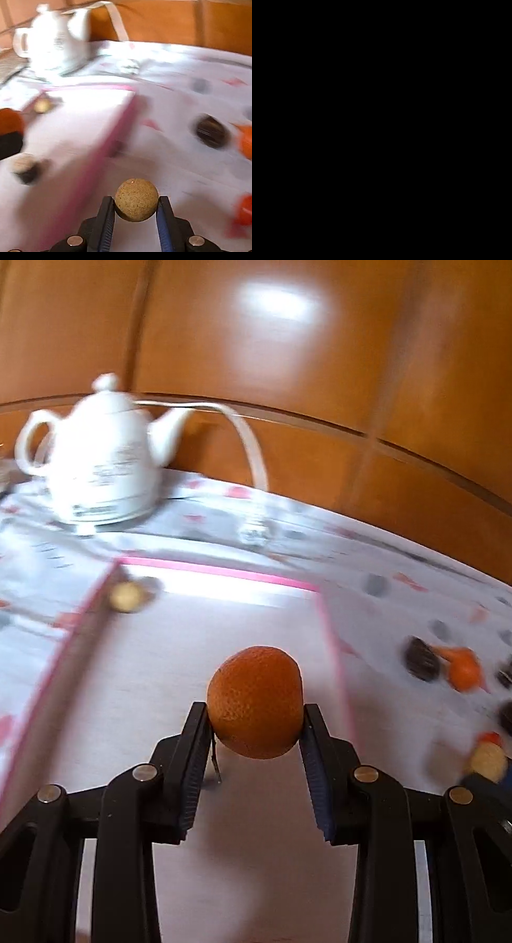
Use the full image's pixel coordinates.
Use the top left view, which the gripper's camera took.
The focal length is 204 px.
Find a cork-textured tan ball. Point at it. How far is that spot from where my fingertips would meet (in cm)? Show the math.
Where the fingertips would meet: at (136, 203), depth ≈ 12.9 cm
Cork-textured tan ball: at (137, 199), depth ≈ 11.0 cm
Forward = object depth − fingertip depth = 11.0 − 12.9 = -1.9 cm
Right of the fingertips ≈ 0.0 cm
Down from the fingertips ≈ -0.8 cm
Total distance = √(forward² + right² + down²) = √((-1.9)² + 0.0² + (-0.8)²) = 2.1 cm
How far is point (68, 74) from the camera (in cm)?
45.6
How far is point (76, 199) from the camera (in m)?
0.180
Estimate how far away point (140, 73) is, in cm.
39.7
